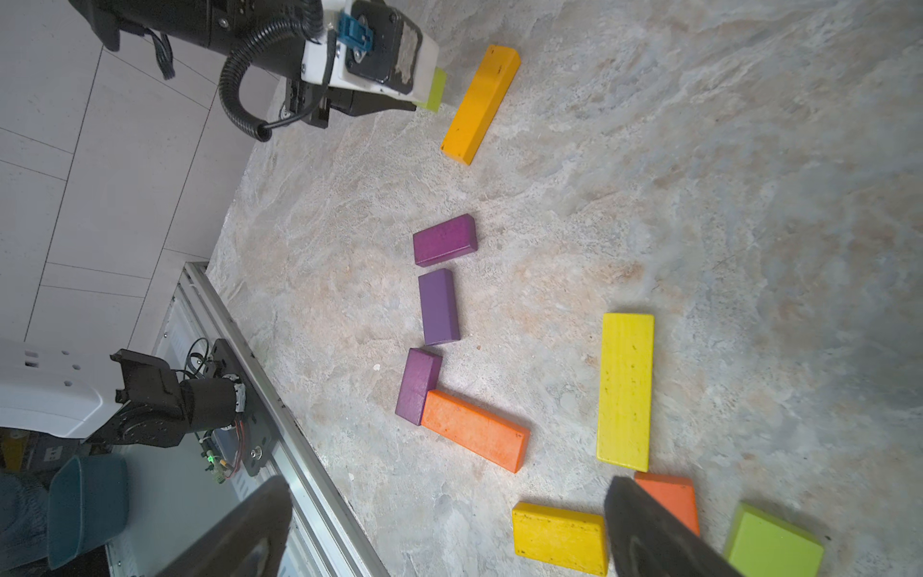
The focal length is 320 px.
For the long orange block located at x=485, y=433, the width is 32 mm.
The width across the purple block located at x=447, y=241 works out to 33 mm.
Measured end to end, the long orange block located at x=485, y=433 is approximately 91 mm.
The purple block located at x=447, y=241 sits 294 mm from the camera.
Between the long orange block located at x=485, y=433 and the purple block located at x=447, y=241, the distance is 156 mm.
